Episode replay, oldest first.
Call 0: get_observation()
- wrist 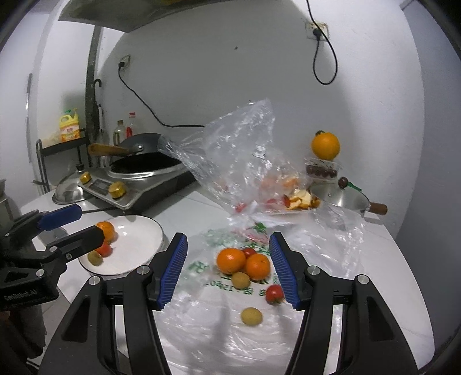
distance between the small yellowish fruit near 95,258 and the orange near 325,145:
63.8 cm.
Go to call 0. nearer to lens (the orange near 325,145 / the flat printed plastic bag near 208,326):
The flat printed plastic bag.
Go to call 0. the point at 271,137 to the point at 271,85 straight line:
30.9 cm.
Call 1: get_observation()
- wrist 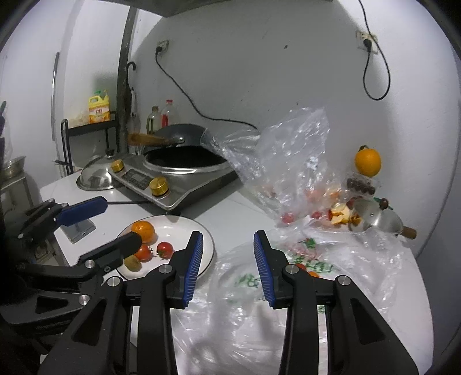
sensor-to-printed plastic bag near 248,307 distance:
20.5 cm.
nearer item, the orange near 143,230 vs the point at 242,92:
The orange near 143,230.
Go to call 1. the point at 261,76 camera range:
59.4 cm.
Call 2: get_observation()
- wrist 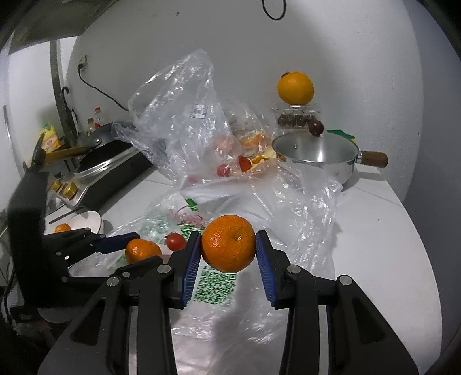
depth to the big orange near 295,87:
35.3 cm.
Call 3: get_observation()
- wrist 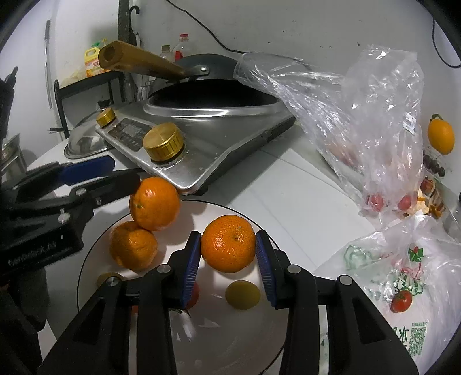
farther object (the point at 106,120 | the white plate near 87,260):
The point at 106,120.
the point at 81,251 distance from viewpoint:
14.7 cm.
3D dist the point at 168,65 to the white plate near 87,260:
25.6 cm.
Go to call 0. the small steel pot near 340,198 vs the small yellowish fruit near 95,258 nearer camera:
The small yellowish fruit.
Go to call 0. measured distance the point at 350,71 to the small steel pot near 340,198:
52.0 cm.
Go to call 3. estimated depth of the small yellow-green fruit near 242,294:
11.4 cm.
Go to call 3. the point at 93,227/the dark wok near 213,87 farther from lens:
The dark wok near 213,87.
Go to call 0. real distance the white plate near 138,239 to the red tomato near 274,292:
26.9 cm.
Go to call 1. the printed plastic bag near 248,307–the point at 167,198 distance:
24.9 cm.
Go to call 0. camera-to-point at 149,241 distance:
30.6 cm.
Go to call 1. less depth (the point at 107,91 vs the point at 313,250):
The point at 313,250.
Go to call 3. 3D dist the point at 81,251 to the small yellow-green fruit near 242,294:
18.6 cm.
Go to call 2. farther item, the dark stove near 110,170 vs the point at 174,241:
The dark stove near 110,170.
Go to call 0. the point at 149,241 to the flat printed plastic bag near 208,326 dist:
19.7 cm.
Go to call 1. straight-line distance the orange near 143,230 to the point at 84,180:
45.8 cm.
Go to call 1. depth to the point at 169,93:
80.4 cm.
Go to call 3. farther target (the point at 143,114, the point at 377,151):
The point at 143,114.
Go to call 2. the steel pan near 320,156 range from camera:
28.3 cm.
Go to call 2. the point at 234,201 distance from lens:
22.5 cm.
